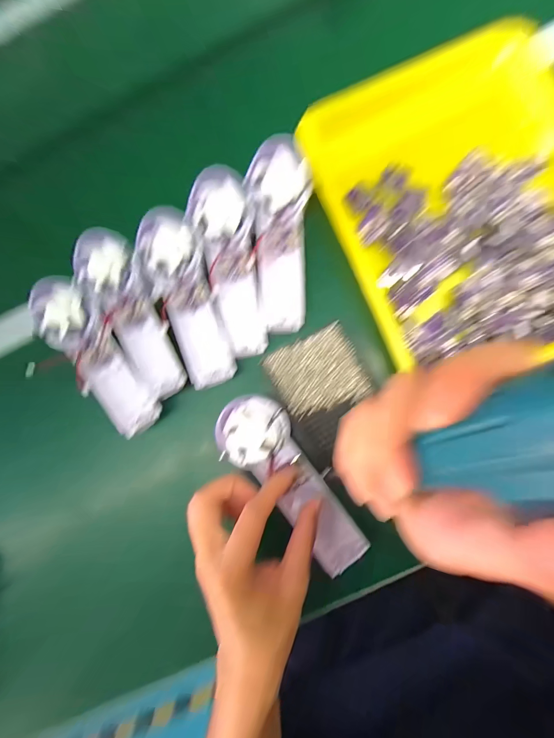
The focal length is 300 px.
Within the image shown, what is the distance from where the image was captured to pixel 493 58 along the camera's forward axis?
0.991 ft

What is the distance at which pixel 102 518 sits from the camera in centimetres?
39.5

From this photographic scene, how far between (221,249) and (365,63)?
94.7 centimetres

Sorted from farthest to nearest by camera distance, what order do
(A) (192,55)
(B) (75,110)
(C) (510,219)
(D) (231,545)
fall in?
1. (A) (192,55)
2. (B) (75,110)
3. (C) (510,219)
4. (D) (231,545)

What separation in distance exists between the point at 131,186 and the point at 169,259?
38.1 centimetres

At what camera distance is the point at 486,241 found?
0.30 m

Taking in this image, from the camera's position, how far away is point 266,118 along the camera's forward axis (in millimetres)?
806

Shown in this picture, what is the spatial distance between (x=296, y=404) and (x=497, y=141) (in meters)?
0.35

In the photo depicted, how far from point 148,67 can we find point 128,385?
0.66 metres

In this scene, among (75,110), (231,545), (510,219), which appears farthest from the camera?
(75,110)

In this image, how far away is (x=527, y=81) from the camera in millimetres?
304

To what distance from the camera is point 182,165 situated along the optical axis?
25.19 inches

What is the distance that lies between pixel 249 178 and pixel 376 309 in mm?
182

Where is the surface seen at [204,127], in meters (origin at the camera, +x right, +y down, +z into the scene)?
(-0.169, -0.560, 0.688)

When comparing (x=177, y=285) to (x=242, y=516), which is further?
(x=177, y=285)

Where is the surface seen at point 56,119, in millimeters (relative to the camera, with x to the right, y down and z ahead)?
(-322, -365, 434)

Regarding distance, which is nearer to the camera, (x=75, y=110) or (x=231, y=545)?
(x=231, y=545)

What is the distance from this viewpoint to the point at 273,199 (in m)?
0.30

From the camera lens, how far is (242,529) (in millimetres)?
208

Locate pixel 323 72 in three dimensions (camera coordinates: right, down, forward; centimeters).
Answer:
(12.8, -81.7, 81.8)

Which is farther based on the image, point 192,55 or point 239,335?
point 192,55

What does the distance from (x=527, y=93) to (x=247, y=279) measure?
13.60 inches

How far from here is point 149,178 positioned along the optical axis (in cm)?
58.2
